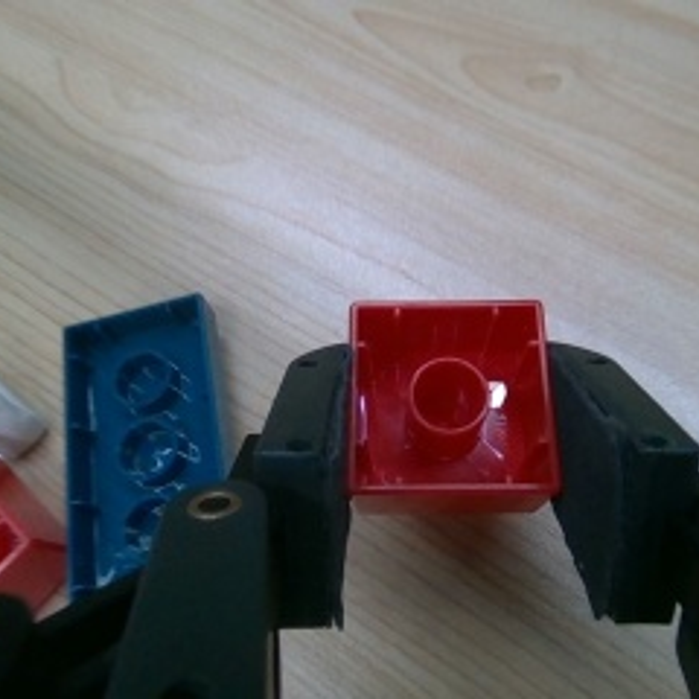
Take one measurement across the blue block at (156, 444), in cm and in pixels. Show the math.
Real size: about 3.1 cm
Edge pixels: (65, 447), (225, 443)
Apparent size = sqrt((225 - 65)^2 + (447 - 443)^2) = 160 px
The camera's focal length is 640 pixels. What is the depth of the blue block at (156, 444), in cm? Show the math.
Distance from the camera = focal length * real size / apparent size = 640 * 3.1 / 160 = 12.4 cm
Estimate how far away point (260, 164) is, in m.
0.17
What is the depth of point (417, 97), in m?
0.17
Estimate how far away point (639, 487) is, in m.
0.07
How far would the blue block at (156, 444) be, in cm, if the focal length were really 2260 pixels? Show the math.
Distance from the camera = focal length * real size / apparent size = 2260 * 3.1 / 160 = 43.8 cm
